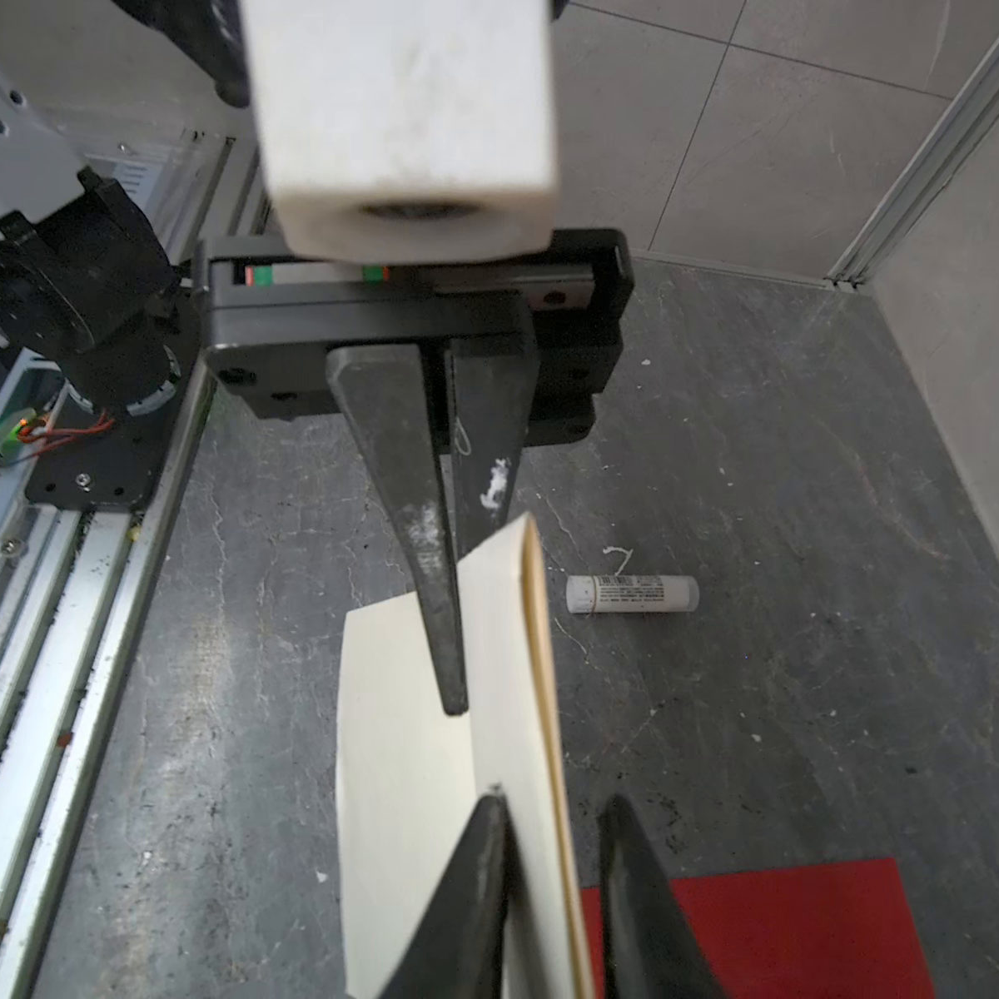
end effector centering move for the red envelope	right by 0.146 m; down by 0.289 m
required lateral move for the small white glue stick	right
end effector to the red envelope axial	0.133 m
